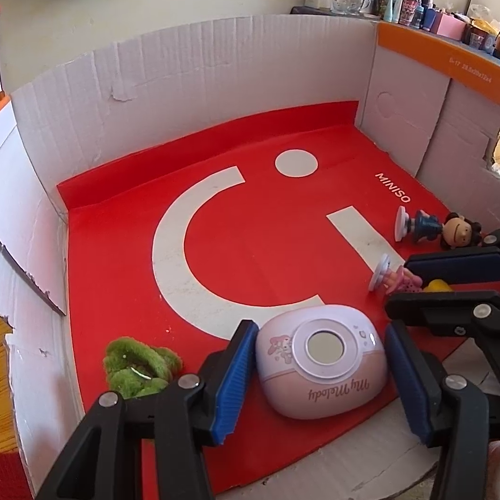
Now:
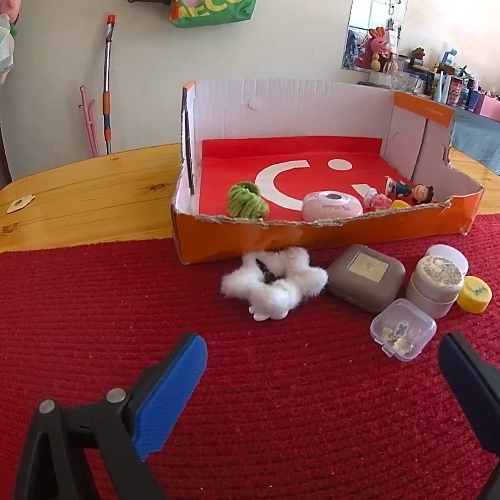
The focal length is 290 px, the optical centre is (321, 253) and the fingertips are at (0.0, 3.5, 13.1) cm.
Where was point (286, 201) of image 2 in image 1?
[215, 315]
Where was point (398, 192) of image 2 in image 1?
[418, 235]
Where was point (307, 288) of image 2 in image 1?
out of view
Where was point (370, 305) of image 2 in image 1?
out of view
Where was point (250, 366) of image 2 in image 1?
out of view
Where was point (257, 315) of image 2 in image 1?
out of view
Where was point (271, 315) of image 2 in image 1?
out of view
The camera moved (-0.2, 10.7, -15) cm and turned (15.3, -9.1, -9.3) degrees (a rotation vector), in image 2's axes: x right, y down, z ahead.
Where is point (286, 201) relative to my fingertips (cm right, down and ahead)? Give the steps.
Same point in image 1: (215, 315)
Lens distortion: small
Corrected for the turn = (215, 315) rotated by (-15.3, 9.1, 9.3) degrees = (243, 382)
Parallax in y = 382 − 201 = 181 px
Pixels from centre = 382 − 253 = 129 px
Depth = (focal length × move down − pixels from centre × move ahead) / parallax = (290 × 10.7 − 129 × (-15)) / 181 = (3103 − (-1935)) / 181 = 5038 / 181 = 27.8 cm
Right of the camera = (x − centre x) × depth / focal length = (286 − 321) × 27.8 / 290 = -3.4 cm
Down from the camera = (y − centre y) × depth / focal length = (201 − 253) × 27.8 / 290 = -5.0 cm
Offset = (right, down, depth) − fingertips = (-3.4, -5.0, 27.8) − (0.0, 3.5, 13.1) = (-3.4, -8.5, 14.7) cm
Between the fingers? no
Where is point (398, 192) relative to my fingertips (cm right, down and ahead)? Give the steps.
Same point in image 1: (418, 235)
Lens distortion: small
Corrected for the turn = (418, 235) rotated by (-15.3, 9.1, 9.3) degrees = (471, 336)
Parallax in y = 336 − 192 = 144 px
Pixels from centre = 336 − 253 = 83 px
Depth = (focal length × move down − pixels from centre × move ahead) / parallax = (290 × 10.7 − 83 × (-15)) / 144 = (3103 − (-1245)) / 144 = 4348 / 144 = 30.2 cm
Right of the camera ≈ 8.3 cm
Down from the camera ≈ -6.5 cm
Offset = (right, down, depth) − fingertips = (8.3, -6.5, 30.2) − (0.0, 3.5, 13.1) = (8.3, -10.0, 17.1) cm
Between the fingers? no
